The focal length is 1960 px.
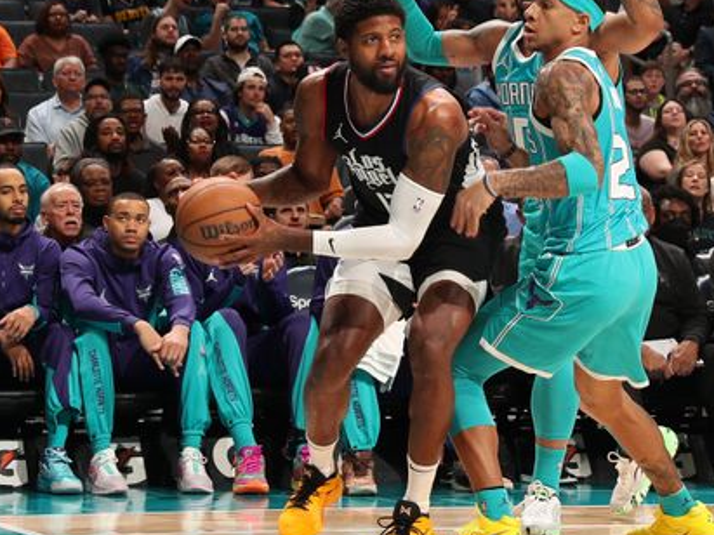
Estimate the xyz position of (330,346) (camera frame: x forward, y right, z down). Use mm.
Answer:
(6451, -85, 259)

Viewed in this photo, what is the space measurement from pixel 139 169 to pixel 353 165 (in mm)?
5414

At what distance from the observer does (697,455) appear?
9901 mm

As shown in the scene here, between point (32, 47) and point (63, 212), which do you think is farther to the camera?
point (32, 47)

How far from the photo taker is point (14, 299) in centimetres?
915

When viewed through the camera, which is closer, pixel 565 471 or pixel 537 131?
pixel 537 131

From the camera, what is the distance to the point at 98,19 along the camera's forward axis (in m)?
14.6

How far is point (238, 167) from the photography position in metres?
9.31

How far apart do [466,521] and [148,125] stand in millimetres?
5568

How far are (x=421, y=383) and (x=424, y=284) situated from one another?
347 mm

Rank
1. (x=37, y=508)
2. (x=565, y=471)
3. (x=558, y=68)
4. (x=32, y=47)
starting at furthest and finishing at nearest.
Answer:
1. (x=32, y=47)
2. (x=565, y=471)
3. (x=37, y=508)
4. (x=558, y=68)

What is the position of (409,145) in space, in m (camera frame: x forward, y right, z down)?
(6.31, 0.17, -0.39)

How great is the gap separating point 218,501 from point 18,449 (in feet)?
3.64

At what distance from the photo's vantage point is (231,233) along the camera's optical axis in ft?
19.2

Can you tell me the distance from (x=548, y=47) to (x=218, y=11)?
8223 millimetres

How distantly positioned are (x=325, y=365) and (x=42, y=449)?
316 cm

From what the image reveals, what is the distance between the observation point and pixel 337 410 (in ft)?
21.5

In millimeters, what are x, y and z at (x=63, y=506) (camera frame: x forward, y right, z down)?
(8261, -1224, 997)

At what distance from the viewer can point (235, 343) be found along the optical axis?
9061 mm

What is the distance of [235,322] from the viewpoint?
9.15 meters

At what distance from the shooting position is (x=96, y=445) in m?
8.92

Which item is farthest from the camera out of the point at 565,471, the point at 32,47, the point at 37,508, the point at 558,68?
the point at 32,47
